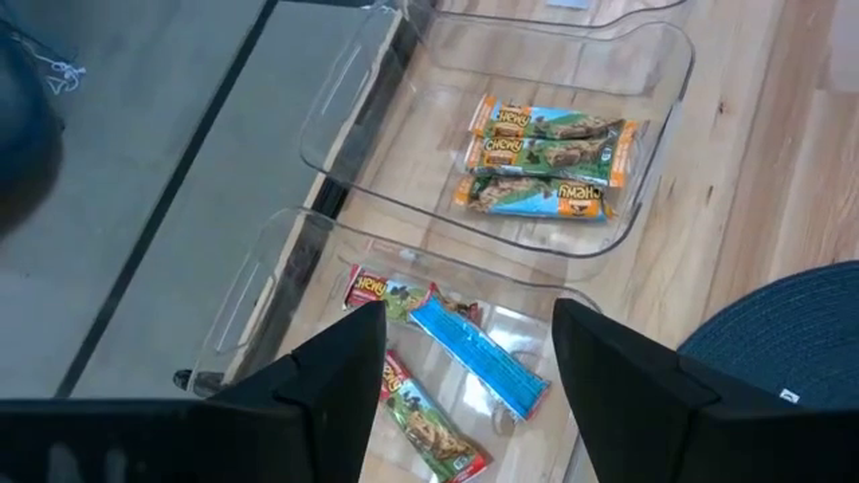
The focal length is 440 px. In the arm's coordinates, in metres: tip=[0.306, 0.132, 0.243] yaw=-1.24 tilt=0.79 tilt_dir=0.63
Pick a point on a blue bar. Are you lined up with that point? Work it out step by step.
Blue bar: pixel (477, 354)
Where the gripper would land if lowered vertically: (540, 392)
Offset right in the image ~ -0.042 m
Offset up in the image ~ 0.027 m
Image right, in the arm's axes = (cos(yaw), sin(yaw)) = (cos(-1.24), sin(-1.24)) = (0.325, -0.946)
Image up, in the arm's axes = (-sin(yaw), cos(yaw)) = (0.946, 0.325)
Move = offset right * image right + offset up * image up = -0.042 * (0.325, -0.946) + 0.027 * (0.946, 0.325) = (0.012, 0.049) m
New position = tip + move = (0.306, 0.132) + (0.012, 0.049) = (0.318, 0.181) m
Length of the move = sqrt(0.012**2 + 0.049**2) = 0.050 m
Lined up (within 0.02 m)? 0.050 >= 0.02, so no
